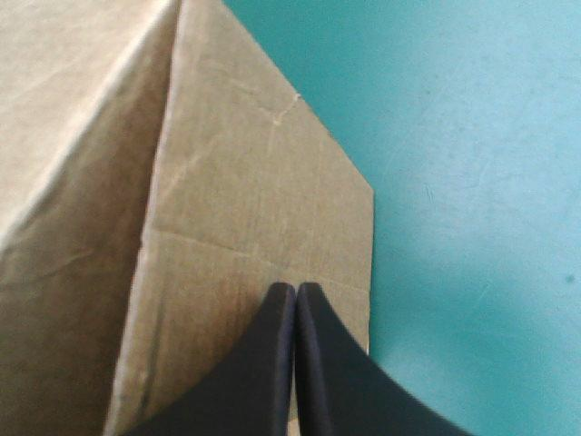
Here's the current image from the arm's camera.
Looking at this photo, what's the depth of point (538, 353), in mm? Around 214 mm
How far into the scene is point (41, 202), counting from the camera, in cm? Around 7.2 cm
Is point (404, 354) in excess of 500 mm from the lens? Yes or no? No
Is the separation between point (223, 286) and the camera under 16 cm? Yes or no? Yes
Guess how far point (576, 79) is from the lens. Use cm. Around 22.5 cm
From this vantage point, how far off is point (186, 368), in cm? Around 9.5 cm
